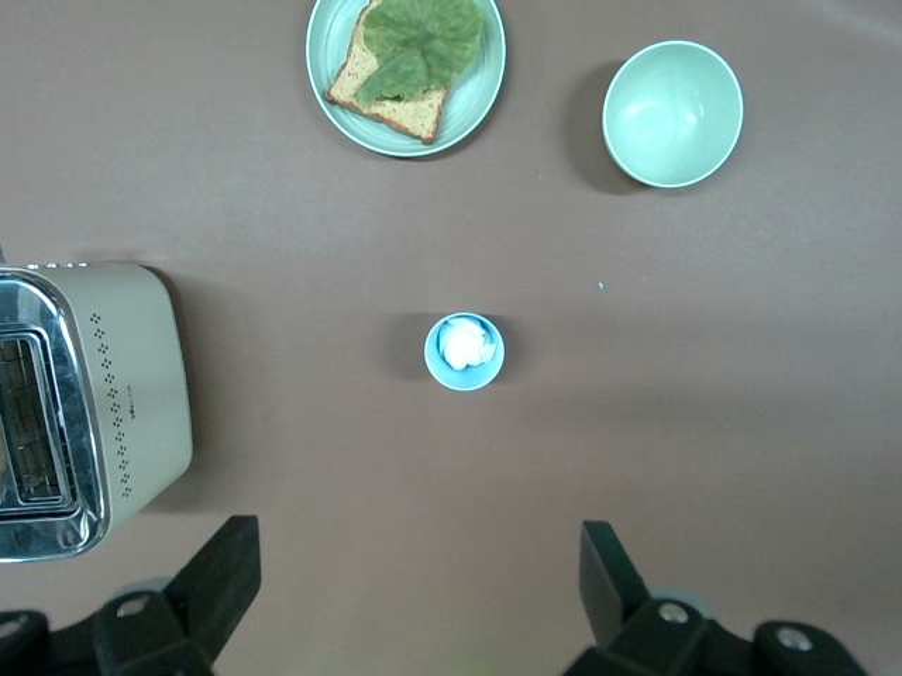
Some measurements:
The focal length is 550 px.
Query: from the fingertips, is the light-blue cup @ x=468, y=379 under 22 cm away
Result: Nope
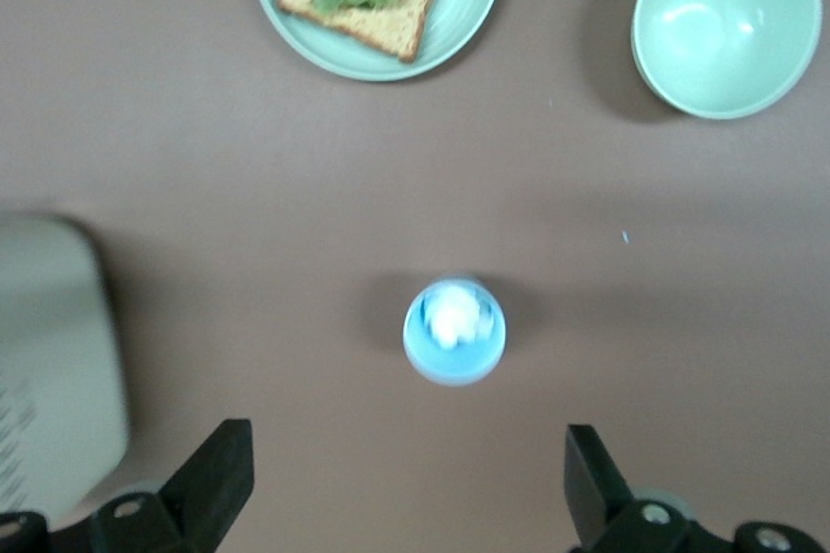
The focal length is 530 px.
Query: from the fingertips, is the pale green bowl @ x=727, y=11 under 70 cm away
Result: Yep
